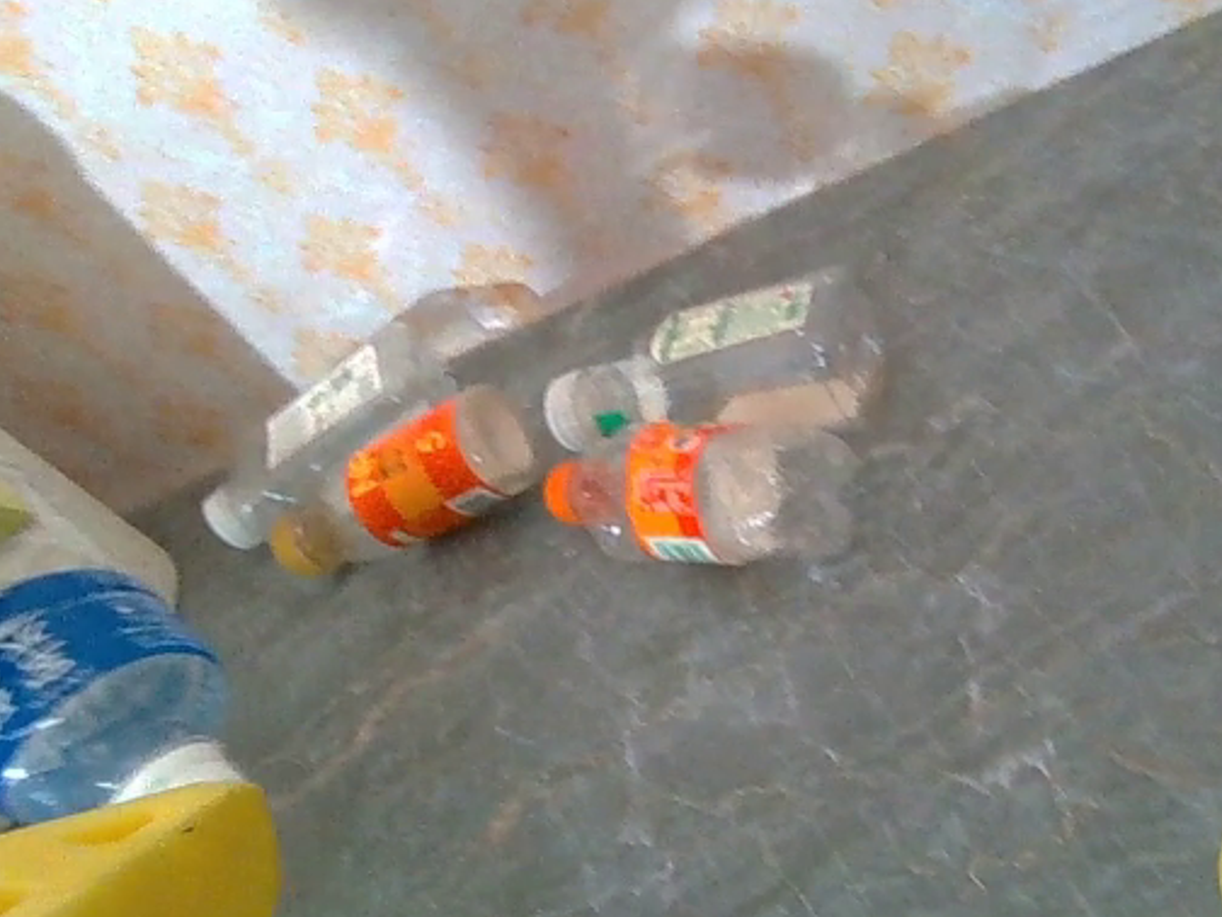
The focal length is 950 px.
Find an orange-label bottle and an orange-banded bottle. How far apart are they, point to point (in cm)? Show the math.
Orange-label bottle: at (410, 483), depth ≈ 47.1 cm
Orange-banded bottle: at (454, 459), depth ≈ 46.2 cm
Difference across the image ≈ 2.8 cm
Depth difference = 47.1 - 46.2 = 0.9 cm
Distance = √(difference across the image² + depth difference²) = √(2.8² + 0.9²) = 2.9 cm
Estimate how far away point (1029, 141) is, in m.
0.494
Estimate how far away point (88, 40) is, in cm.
49.8
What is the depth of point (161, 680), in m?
0.262
